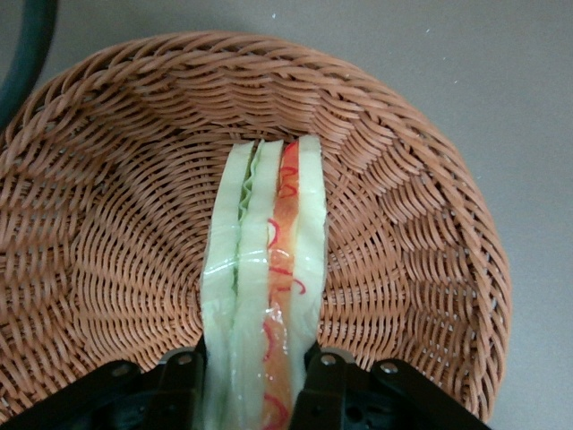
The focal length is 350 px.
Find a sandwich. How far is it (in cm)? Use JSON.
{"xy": [260, 296], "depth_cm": 13.5}
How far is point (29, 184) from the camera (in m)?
0.185
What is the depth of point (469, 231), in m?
0.160
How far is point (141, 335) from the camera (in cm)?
22.6
